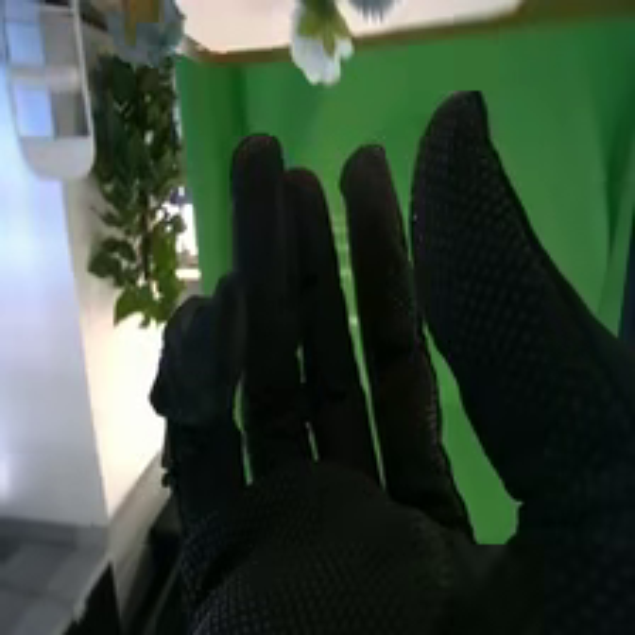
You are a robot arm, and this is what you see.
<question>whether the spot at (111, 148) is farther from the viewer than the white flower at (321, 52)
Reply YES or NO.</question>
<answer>YES</answer>
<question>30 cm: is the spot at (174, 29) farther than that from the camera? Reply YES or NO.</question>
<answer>NO</answer>
